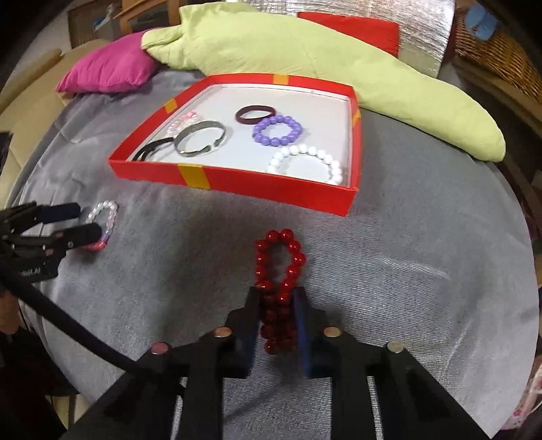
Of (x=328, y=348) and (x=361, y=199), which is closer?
(x=328, y=348)

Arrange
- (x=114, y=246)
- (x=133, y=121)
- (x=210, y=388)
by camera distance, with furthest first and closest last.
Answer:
1. (x=133, y=121)
2. (x=114, y=246)
3. (x=210, y=388)

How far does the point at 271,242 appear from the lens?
0.466 feet

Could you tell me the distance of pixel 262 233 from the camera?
0.151 metres

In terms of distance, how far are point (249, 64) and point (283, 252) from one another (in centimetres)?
37.2

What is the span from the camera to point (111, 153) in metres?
0.223

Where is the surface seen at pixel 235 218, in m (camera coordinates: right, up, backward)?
(-0.030, 0.016, -0.158)

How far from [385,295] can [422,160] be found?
0.693 ft

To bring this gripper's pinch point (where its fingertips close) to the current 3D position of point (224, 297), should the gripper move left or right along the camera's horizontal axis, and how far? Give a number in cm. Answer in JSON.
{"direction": "left", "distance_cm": 3.3}

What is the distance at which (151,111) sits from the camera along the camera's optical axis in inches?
11.53

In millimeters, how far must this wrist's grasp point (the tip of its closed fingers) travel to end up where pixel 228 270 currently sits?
36

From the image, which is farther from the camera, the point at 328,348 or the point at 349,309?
the point at 349,309

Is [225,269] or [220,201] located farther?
[220,201]

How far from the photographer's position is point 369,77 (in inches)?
9.61

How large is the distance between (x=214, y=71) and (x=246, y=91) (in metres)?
0.119

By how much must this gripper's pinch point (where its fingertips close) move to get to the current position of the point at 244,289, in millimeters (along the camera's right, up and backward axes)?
(-21, 4, 0)

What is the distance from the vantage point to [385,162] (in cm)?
20.2

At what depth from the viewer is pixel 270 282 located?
0.128 metres

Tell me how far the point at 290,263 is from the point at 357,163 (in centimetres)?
9.6

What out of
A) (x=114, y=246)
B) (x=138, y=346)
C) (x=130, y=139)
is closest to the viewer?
(x=138, y=346)

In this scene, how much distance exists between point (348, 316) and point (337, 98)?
33.3 cm

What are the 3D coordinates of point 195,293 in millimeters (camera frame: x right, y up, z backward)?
(-52, -36, -127)

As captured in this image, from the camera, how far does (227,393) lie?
9.6 centimetres

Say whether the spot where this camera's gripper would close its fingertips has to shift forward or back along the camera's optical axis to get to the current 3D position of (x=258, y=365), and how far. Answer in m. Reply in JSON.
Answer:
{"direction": "back", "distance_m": 0.023}

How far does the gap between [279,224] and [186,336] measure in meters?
0.103

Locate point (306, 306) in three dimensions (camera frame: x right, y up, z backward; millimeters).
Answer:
(16, -34, -99)

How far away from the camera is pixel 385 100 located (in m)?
0.252
